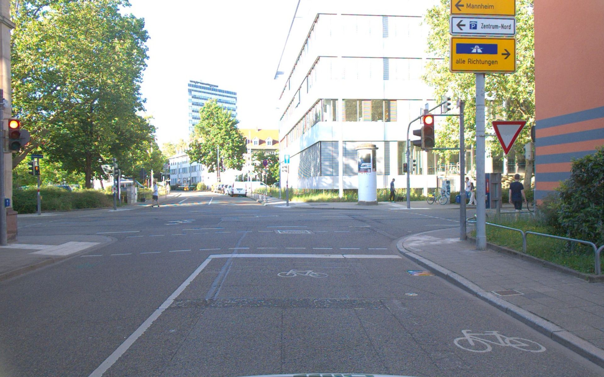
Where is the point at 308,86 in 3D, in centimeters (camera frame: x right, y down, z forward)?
(13, -1038, 5572)

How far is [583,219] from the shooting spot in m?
9.09

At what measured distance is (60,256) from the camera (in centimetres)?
1209

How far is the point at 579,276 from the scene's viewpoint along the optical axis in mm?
7952

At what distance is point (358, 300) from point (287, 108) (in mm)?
73348

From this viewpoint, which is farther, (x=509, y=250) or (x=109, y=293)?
(x=509, y=250)

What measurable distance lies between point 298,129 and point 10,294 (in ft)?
188

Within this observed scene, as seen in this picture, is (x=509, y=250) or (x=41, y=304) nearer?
(x=41, y=304)

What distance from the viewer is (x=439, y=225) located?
738 inches

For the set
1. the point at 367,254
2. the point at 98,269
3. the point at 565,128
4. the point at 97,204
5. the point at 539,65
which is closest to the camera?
the point at 98,269

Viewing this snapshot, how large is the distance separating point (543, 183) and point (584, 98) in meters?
3.17

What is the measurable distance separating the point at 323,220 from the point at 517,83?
20167 millimetres

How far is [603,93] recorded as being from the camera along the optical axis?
14.2m

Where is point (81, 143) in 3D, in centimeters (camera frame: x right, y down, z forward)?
(-2107, -373, 4757)

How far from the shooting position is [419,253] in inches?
454

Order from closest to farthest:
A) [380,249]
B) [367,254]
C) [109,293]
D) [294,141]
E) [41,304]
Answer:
[41,304]
[109,293]
[367,254]
[380,249]
[294,141]

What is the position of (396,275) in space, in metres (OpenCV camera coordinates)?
(1.60, 1.52, 9.03)

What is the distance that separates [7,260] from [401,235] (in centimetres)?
1061

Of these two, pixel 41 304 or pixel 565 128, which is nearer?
pixel 41 304

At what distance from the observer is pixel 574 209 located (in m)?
9.28

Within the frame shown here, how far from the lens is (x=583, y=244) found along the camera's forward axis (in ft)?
30.1

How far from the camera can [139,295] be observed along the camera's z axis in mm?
7402

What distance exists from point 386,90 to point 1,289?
1673 inches
